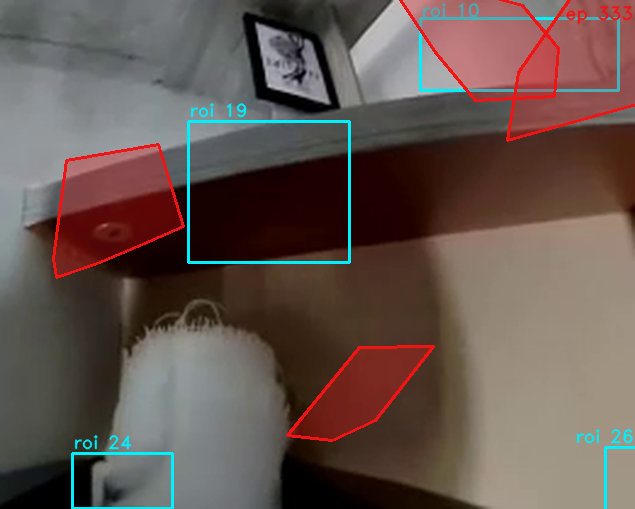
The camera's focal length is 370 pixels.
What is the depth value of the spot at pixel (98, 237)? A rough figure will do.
Roughly 4 inches.
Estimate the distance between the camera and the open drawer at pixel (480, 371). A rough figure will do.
Roughly 4 inches.
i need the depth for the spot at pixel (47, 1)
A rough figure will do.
Roughly 22 inches.
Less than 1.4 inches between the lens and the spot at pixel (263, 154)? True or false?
False.
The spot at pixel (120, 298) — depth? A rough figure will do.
Roughly 5 inches.
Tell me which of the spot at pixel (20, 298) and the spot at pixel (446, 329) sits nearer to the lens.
The spot at pixel (20, 298).
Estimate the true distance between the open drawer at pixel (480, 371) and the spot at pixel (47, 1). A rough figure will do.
Roughly 37 inches.
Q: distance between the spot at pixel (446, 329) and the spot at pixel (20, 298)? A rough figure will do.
Roughly 5 inches.
